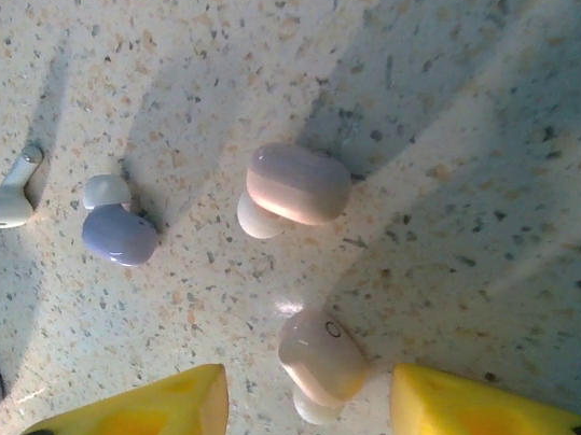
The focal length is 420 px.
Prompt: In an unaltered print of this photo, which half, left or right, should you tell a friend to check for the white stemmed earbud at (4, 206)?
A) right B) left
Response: B)

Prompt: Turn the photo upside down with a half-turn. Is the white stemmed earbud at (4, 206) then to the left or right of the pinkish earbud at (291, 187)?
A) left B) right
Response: B)

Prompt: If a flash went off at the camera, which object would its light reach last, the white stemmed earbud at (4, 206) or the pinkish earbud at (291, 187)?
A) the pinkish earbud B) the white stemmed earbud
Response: B)

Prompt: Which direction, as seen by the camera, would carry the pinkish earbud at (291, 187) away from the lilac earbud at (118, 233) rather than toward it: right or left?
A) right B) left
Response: A)

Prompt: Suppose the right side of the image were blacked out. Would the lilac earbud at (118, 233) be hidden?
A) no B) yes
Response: A)

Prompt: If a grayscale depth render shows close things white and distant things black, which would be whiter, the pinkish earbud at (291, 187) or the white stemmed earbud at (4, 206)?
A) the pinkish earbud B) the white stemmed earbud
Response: A)

